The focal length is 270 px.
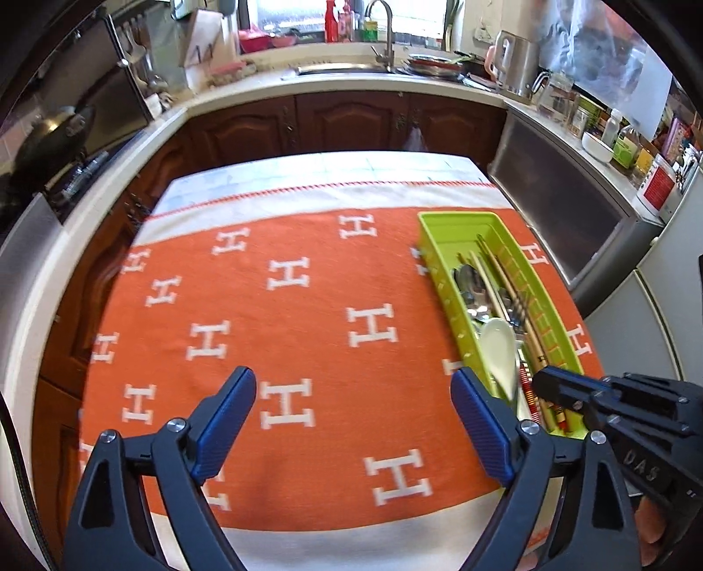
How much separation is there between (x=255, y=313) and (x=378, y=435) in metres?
0.176

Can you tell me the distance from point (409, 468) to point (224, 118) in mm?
951

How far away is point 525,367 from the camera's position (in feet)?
0.748

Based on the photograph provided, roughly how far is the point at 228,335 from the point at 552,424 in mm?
351

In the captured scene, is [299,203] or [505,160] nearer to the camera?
[299,203]

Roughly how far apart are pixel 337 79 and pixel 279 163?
1.365ft

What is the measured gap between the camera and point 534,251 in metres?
0.342

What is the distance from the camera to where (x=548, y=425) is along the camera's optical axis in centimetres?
19.6

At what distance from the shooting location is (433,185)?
0.424 metres

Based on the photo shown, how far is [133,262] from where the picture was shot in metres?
0.322

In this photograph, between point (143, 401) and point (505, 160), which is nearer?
point (143, 401)

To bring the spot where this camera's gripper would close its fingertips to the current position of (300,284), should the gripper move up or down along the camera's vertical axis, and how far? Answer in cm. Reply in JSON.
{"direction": "up", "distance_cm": 5.0}

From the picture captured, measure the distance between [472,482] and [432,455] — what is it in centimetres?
4.9

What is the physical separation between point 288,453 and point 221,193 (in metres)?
0.426

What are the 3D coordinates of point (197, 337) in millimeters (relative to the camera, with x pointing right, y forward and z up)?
(-167, 259, -43)

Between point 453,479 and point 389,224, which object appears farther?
point 389,224

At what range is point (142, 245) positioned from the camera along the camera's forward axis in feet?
1.128

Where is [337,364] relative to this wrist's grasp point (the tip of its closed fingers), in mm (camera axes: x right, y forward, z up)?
(-11, 118, -27)

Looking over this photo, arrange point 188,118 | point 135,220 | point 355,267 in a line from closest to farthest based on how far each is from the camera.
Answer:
point 355,267
point 135,220
point 188,118

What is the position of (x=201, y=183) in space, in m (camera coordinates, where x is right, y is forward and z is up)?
(-0.298, 0.447, 0.229)

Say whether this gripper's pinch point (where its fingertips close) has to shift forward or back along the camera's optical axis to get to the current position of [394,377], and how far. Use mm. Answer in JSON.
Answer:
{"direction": "forward", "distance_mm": 110}

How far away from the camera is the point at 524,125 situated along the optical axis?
2.019 ft

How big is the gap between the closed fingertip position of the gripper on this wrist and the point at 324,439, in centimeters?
11.7

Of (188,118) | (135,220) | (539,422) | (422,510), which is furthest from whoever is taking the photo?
(188,118)

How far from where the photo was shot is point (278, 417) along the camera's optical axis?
217 mm

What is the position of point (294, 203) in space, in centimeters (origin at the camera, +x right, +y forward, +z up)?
(-8.5, 38.6, 14.4)

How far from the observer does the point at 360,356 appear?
253 mm
